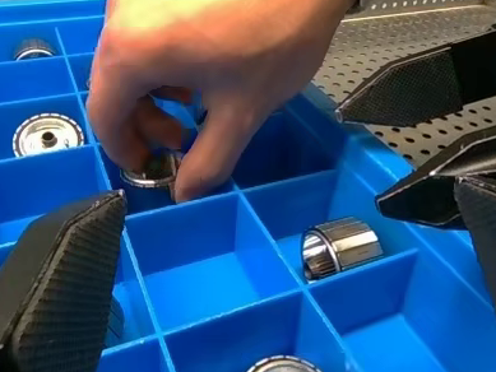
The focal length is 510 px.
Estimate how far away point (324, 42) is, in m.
0.20
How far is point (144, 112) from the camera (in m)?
0.22
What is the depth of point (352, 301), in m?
0.19
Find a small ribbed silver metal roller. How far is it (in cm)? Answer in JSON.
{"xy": [342, 243], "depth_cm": 19.6}
